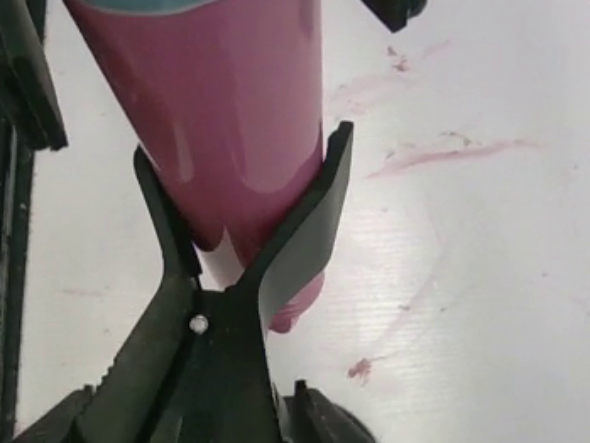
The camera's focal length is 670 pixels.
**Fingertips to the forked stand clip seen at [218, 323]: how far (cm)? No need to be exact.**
3 cm.

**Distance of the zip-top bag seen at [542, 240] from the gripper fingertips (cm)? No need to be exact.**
No zip-top bag in view.

